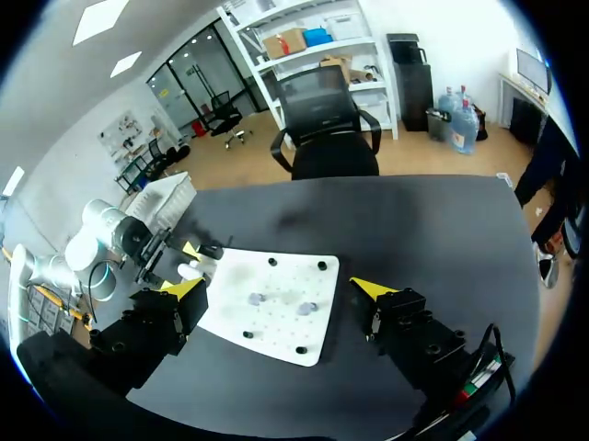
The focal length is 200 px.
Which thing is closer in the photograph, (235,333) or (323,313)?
(323,313)

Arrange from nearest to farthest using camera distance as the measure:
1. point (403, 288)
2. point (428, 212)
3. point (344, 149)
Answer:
point (403, 288) → point (428, 212) → point (344, 149)

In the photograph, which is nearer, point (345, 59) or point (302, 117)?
point (302, 117)

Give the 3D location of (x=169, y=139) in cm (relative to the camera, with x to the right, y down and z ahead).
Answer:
(-268.5, -177.4, 379.0)

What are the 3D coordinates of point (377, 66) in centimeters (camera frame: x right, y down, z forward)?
(88.1, -138.7, 127.2)

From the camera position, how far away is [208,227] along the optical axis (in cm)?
44.8

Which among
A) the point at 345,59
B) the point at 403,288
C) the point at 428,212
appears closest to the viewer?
the point at 403,288

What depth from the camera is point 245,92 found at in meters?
3.251

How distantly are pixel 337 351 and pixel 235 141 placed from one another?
323.5cm

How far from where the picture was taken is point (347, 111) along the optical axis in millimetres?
1027

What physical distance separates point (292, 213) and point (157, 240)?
0.890 ft

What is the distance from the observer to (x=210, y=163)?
2793 mm

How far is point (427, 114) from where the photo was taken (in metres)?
1.238

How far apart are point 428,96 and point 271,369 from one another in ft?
6.886

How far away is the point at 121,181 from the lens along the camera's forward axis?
9.162 ft

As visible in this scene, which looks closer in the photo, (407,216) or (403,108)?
(407,216)

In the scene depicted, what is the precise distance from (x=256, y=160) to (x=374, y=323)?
2.315 m

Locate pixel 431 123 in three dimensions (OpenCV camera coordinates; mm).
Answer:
(1352, -834, 1261)

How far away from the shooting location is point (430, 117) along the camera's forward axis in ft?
4.004

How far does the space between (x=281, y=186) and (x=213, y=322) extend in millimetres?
313

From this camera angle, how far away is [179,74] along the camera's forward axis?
2884 millimetres

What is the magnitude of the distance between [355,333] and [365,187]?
0.254 m

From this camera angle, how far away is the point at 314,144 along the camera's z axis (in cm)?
118.6
